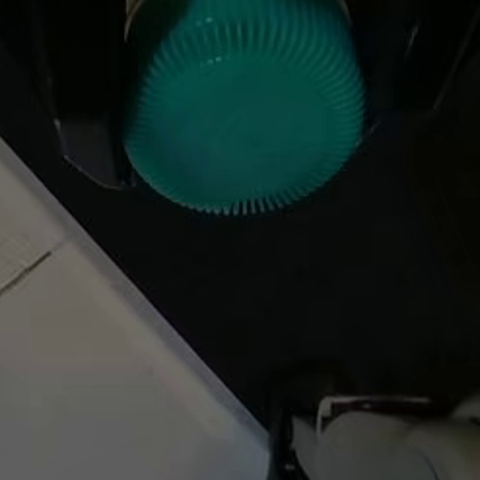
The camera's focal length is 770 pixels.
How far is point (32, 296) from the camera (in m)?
0.599
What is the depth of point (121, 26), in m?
0.075
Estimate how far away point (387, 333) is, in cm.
58.6
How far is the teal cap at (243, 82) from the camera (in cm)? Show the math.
True size ≈ 2.4 cm
Edge pixels: (135, 82), (360, 82)
Apparent size = 360 − 135 = 225 px
Distance = focal length × true size ÷ apparent size = 770 × 2.4 ÷ 225 = 8.2 cm
